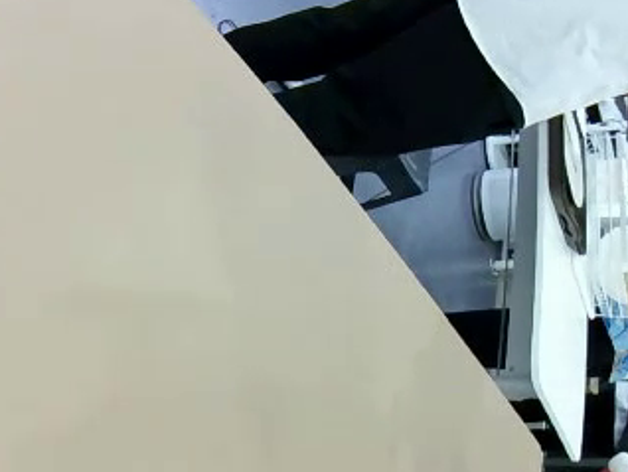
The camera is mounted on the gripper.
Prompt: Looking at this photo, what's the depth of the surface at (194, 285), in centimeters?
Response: 42.5 cm

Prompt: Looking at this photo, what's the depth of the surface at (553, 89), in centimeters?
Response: 113.5 cm

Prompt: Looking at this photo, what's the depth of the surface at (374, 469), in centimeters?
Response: 61.0 cm

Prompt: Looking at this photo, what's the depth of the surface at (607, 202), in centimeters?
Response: 191.5 cm

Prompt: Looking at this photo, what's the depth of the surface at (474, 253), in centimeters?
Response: 369.0 cm

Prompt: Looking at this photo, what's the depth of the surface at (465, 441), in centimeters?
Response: 82.8 cm

